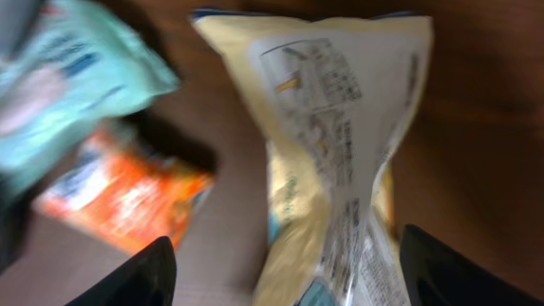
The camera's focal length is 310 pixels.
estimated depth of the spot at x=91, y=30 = 147 millimeters.
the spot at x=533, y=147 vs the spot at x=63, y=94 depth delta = 76 millimeters.
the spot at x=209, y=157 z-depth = 193 millimeters.
